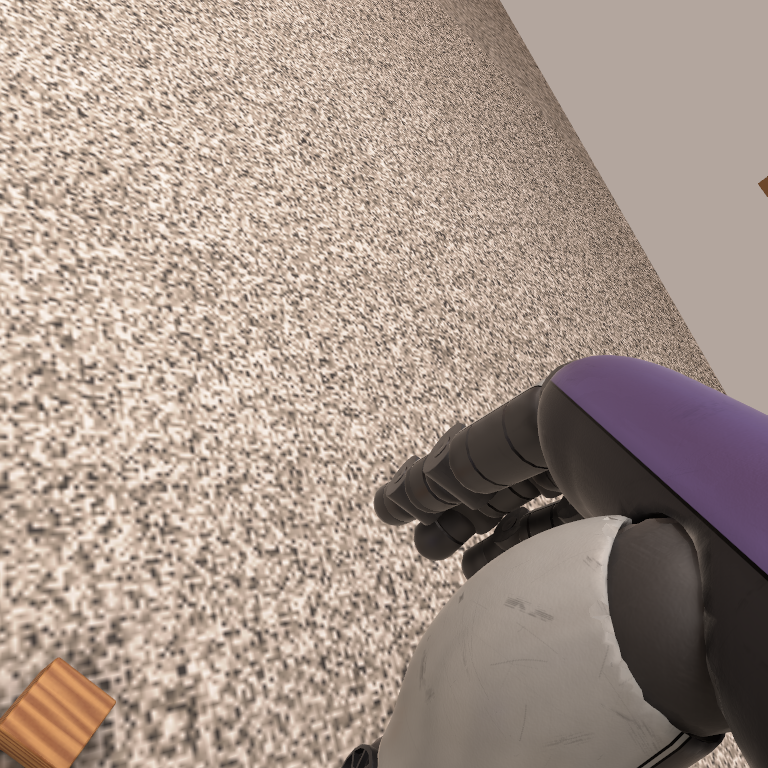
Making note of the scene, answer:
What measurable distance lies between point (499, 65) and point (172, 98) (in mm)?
1393

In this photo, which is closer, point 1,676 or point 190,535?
point 1,676

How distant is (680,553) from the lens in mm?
117

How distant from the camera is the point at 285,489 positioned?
66.3cm

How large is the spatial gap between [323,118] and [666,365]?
96.8cm

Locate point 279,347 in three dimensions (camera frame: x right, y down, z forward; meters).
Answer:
(-0.122, -0.043, 0.763)

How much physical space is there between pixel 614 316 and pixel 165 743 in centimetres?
129.2

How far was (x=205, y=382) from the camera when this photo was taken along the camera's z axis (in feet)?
2.199

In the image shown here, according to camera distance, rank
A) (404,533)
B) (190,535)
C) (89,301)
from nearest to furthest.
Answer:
(190,535), (89,301), (404,533)

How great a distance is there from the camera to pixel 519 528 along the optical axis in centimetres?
32.5

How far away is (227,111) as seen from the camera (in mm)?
948

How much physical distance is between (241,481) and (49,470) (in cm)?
17.2

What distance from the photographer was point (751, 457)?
0.392ft

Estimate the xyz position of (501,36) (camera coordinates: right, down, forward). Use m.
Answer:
(0.392, -1.161, 2.175)

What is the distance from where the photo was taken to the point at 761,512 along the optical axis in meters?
0.107

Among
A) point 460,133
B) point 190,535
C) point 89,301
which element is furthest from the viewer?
point 460,133

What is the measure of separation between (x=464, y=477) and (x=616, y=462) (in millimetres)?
120

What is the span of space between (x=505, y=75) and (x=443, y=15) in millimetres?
250

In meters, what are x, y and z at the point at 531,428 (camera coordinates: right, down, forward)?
(0.051, 0.015, 0.224)

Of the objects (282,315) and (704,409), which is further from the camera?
(282,315)

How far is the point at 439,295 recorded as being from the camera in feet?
3.453

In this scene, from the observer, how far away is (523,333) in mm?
1166
